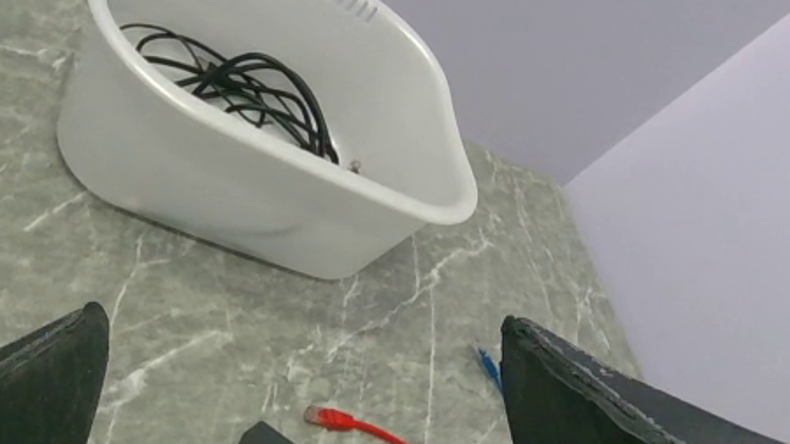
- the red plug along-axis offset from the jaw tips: 15.6 cm.
